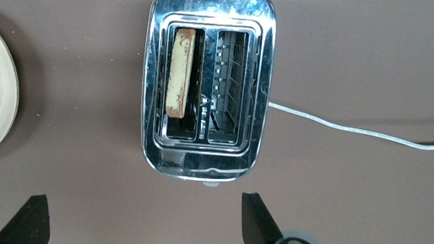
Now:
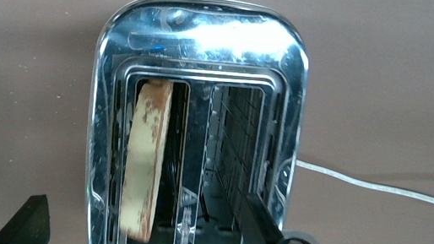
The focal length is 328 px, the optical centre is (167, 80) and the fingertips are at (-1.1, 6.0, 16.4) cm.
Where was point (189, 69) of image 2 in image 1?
[205, 21]
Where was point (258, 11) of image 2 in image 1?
out of view
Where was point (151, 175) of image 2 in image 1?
[184, 73]
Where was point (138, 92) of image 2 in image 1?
[175, 33]
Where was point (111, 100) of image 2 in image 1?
[159, 40]
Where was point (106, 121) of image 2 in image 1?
[156, 53]
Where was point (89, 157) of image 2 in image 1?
[145, 76]
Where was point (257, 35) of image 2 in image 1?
[244, 0]
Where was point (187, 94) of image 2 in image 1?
[204, 36]
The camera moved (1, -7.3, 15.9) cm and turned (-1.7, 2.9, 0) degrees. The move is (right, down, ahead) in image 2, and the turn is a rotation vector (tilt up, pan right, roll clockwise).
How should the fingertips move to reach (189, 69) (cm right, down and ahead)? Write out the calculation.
Match in image 1: (205, 21)
Lens distortion: small
Without the rotation = (205, 21) rotated by (1.7, -2.9, 0) degrees = (188, 11)
Shift in y = 11 - 69 = -58 px
Pixels from centre = 11 - 80 = -69 px
Depth = (focal length * move down - pixels from centre * move ahead) / shift = (328 * (-7.3) - (-69) * 15.9) / (-58) = (-2394.4 - (-1097.1)) / (-58) = -1297.3 / (-58) = 22.4 cm
Right of the camera = (x - centre x) * depth / focal length = (189 - 167) * 22.4 / 328 = 1.5 cm
Down from the camera = (y - centre y) * depth / focal length = (69 - 80) * 22.4 / 328 = -0.8 cm
From the fingertips = (right, down, depth) - fingertips = (1.5, -0.8, 22.4) - (-1.1, 6.0, 16.4) = (2.6, -6.8, 6.0) cm
Between the fingers? no
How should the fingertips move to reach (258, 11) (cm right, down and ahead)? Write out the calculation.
Match in image 1: out of view, so can't triangulate
Depth: about 21.7 cm
Right of the camera = (x - centre x) * depth / focal length = (258 - 167) * 21.7 / 328 = 6.0 cm
Down from the camera = (y - centre y) * depth / focal length = (11 - 80) * 21.7 / 328 = -4.6 cm
From the fingertips = (right, down, depth) - fingertips = (6.0, -4.6, 21.7) - (-1.1, 6.0, 16.4) = (7.1, -10.6, 5.3) cm
Between the fingers? no
